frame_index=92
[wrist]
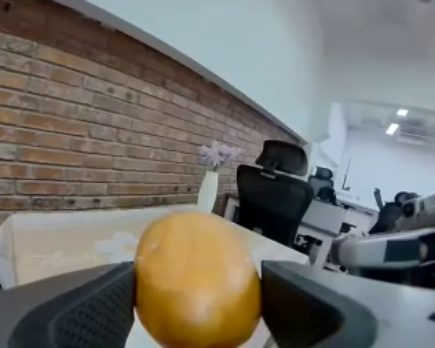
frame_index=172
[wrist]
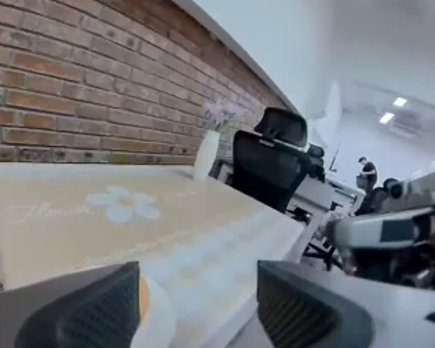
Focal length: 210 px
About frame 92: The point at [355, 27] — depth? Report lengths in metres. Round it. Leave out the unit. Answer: 2.3
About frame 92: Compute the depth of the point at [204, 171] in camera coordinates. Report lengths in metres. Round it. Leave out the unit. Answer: 1.3
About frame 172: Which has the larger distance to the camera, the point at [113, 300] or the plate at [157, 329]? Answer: plate at [157, 329]
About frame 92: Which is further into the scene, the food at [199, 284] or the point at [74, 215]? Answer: point at [74, 215]
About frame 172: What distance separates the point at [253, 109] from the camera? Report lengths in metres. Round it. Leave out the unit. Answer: 1.7
